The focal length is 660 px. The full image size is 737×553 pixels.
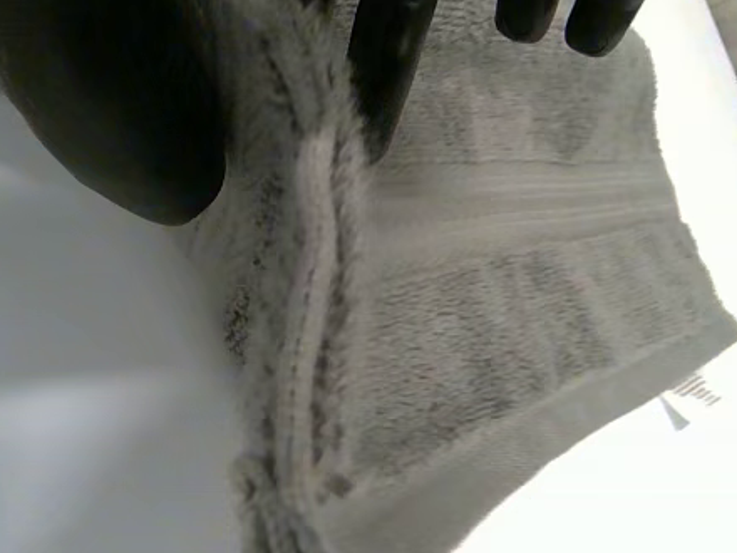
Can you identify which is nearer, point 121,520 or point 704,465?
point 121,520

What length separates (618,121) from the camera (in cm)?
32.0

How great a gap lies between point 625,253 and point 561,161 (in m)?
0.05

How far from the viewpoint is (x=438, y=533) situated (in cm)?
18.1

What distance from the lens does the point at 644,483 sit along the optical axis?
0.887 ft

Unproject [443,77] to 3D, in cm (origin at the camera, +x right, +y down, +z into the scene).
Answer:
(2.6, -7.0, 23.1)

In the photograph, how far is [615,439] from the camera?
0.27 meters

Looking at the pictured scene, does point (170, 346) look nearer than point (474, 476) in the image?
Yes

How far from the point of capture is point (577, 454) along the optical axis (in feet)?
0.80

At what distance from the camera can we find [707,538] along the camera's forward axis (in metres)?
0.29

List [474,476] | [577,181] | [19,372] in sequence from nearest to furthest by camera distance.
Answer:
1. [19,372]
2. [474,476]
3. [577,181]

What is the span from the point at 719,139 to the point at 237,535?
49.2cm

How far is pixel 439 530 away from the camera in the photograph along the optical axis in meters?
0.18

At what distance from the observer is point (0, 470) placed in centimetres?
11.9

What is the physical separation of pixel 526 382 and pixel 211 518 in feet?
0.40

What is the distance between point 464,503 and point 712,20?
586mm

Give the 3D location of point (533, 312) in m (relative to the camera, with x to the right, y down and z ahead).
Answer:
(0.058, 0.012, 0.241)

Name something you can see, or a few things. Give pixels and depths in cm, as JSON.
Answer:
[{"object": "towel", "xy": [516, 267], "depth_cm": 24.3}]
